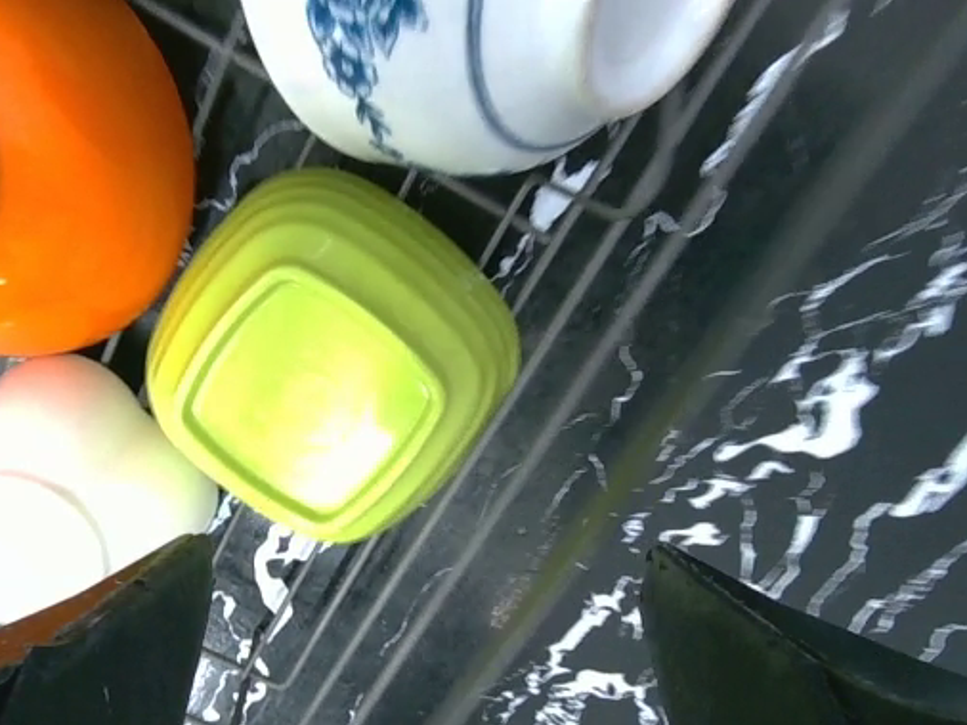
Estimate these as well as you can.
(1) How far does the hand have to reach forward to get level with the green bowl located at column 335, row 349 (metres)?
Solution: 0.061
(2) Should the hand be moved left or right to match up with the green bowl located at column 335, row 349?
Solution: left
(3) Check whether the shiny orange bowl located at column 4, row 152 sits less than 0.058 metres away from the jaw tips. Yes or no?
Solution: No.
